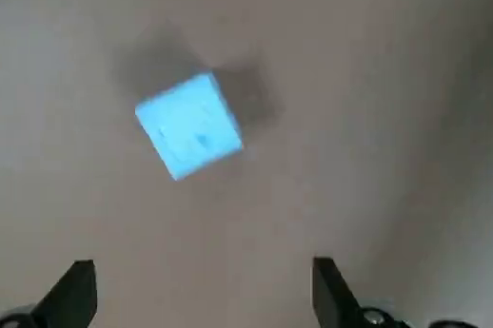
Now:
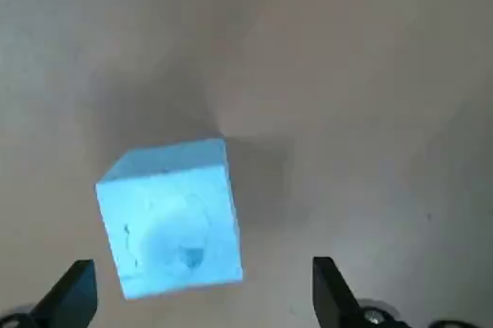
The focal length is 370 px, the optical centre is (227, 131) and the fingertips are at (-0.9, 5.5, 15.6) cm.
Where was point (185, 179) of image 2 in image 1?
[188, 90]
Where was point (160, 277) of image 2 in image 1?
[190, 158]
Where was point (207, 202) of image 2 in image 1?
[205, 102]
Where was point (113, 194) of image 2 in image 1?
[148, 112]
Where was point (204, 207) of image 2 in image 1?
[203, 106]
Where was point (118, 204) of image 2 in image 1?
[153, 118]
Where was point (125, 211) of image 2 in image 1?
[158, 121]
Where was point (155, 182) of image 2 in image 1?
[172, 98]
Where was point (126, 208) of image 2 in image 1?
[158, 119]
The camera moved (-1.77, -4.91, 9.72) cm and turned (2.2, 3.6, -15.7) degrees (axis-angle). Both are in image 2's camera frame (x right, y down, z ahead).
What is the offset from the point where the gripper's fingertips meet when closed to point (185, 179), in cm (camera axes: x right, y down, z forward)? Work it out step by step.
Same point in image 1: (188, 90)
Lens distortion: small
With the camera's turn undone = (188, 90) rotated by (-2.2, -3.6, 15.7) degrees = (176, 92)
Shift in y = 92 - 179 = -87 px
Pixels from centre = 92 - 131 = -39 px
Depth = (focal length * move down - pixels from centre * move ahead) / shift = (370 * (-4.91) - (-39) * 9.72) / (-87) = (-1816.7 - (-379.08)) / (-87) = -1437.62 / (-87) = 16.5 cm
Right of the camera = (x - centre x) * depth / focal length = (185 - 227) * 16.5 / 370 = -1.9 cm
Down from the camera = (y - centre y) * depth / focal length = (179 - 131) * 16.5 / 370 = 2.1 cm
Offset = (right, down, depth) - fingertips = (-1.9, 2.1, 16.5) - (-0.9, 5.5, 15.6) = (-1.0, -3.4, 0.9) cm
Would closing now pinch that exact spot? no
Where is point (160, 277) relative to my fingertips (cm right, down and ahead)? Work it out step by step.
Same point in image 1: (190, 158)
Lens distortion: small
With the camera's turn undone = (190, 158) rotated by (-2.2, -3.6, 15.7) degrees = (159, 158)
Shift in y = 158 - 277 = -119 px
Pixels from centre = 158 - 131 = 27 px
Depth = (focal length * move down - pixels from centre * move ahead) / shift = (370 * (-4.91) - 27 * 9.72) / (-119) = (-1816.7 - 262.44) / (-119) = -2079.14 / (-119) = 17.5 cm
Right of the camera = (x - centre x) * depth / focal length = (160 - 227) * 17.5 / 370 = -3.2 cm
Down from the camera = (y - centre y) * depth / focal length = (277 - 131) * 17.5 / 370 = 6.9 cm
Offset = (right, down, depth) - fingertips = (-3.2, 6.9, 17.5) - (-0.9, 5.5, 15.6) = (-2.3, 1.4, 1.9) cm
Would closing now pinch that exact spot? no
